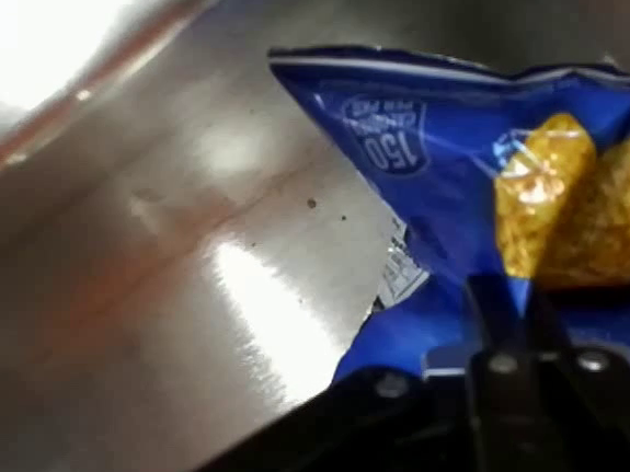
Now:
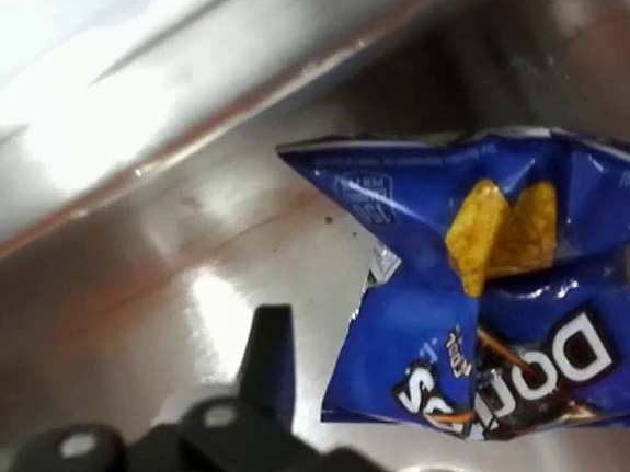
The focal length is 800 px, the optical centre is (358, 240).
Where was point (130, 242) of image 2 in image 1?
[87, 250]
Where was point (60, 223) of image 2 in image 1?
out of view
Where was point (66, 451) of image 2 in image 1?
on the gripper
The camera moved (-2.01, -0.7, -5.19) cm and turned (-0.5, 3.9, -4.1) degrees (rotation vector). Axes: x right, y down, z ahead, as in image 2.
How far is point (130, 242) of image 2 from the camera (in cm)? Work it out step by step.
Match in image 1: (87, 250)
Lens distortion: small
With the camera's turn undone = (87, 250) rotated by (0.5, -3.9, 4.1) degrees = (25, 221)
Disparity in x = 25 - 130 = -105 px
Pixels from centre = 25 - 358 = -333 px
Depth = (focal length * move right - pixels from centre * move ahead) / disparity = (800 * (-2.01) - (-333) * (-5.19)) / (-105) = (-1608 - 1728.27) / (-105) = -3336.27 / (-105) = 31.8 cm
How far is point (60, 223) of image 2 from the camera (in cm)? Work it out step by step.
Match in image 1: out of view, so can't triangulate
Depth by eye ~ 21.0 cm
